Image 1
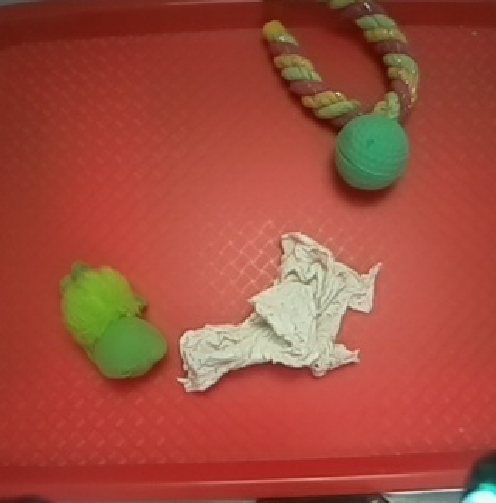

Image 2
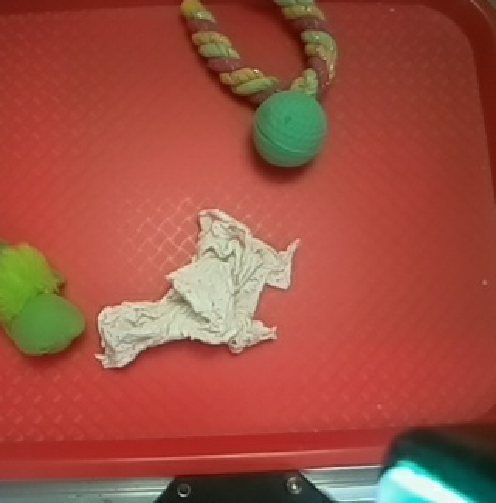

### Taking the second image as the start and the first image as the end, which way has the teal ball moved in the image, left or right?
right

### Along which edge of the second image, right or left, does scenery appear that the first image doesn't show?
right

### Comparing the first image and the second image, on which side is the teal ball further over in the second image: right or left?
left

